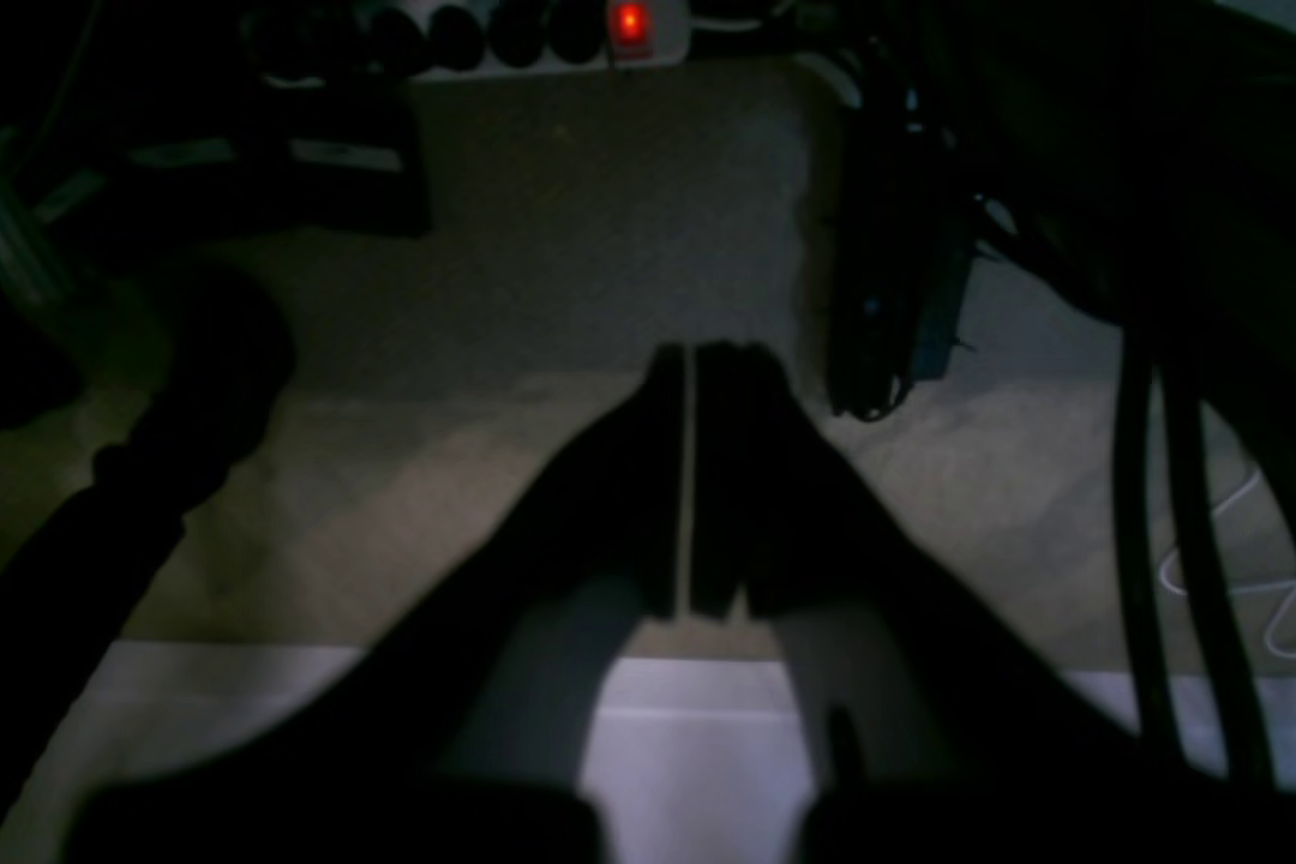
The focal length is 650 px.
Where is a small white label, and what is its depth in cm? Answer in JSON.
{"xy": [336, 154], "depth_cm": 57.3}
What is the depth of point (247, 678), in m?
1.08
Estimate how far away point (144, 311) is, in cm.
74.6
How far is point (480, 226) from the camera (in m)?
0.67
